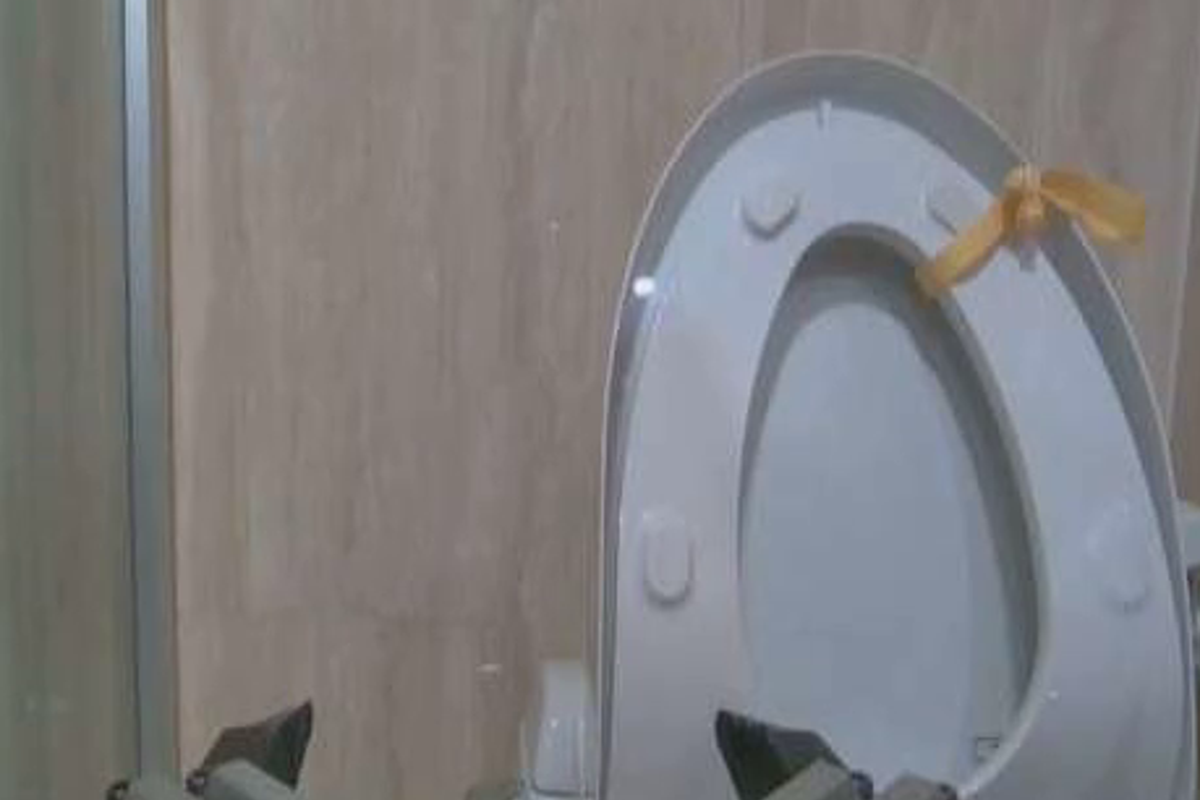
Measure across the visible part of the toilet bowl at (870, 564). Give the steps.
True size ≈ 36.1 cm
Opposite edges: (602, 558), (1183, 573)
Size in the image = √((1183 − 602)² + (573 − 558)²) = 581 px
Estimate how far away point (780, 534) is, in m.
0.58
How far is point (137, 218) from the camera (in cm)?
80.6
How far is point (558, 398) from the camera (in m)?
0.86
